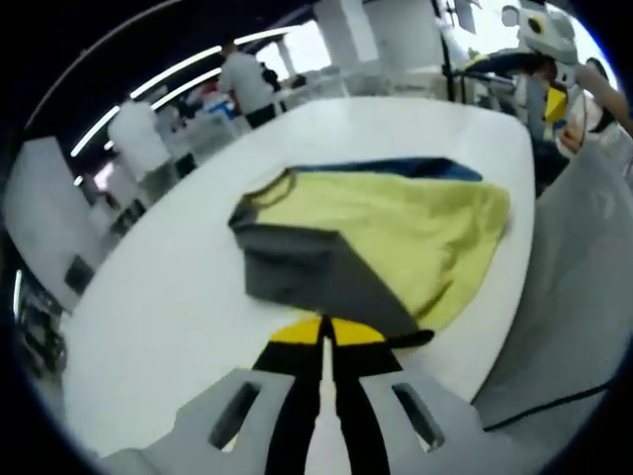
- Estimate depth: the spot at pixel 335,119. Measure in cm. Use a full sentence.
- The range from the camera to the spot at pixel 335,119 is 70.4 cm.
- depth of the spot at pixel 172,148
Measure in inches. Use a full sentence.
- The distance between the lens and the spot at pixel 172,148 is 64.0 in.
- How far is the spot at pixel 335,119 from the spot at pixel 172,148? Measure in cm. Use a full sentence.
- The actual distance between the spot at pixel 335,119 and the spot at pixel 172,148 is close to 191.2 cm.
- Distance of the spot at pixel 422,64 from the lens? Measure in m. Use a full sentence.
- The camera sees the spot at pixel 422,64 at a depth of 2.920 m.
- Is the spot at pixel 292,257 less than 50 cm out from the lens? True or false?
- True
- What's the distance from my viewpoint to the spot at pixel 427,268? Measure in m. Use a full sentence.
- Looking through the camera, the spot at pixel 427,268 is about 0.204 m away.
